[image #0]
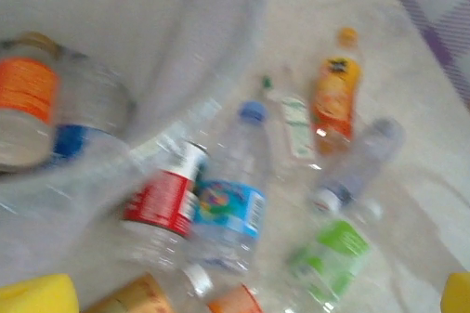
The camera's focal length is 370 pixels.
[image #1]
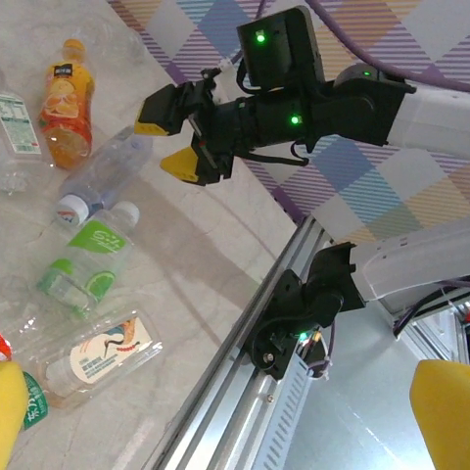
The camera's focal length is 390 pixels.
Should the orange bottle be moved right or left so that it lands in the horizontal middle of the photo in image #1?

right

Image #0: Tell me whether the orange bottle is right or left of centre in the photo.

right

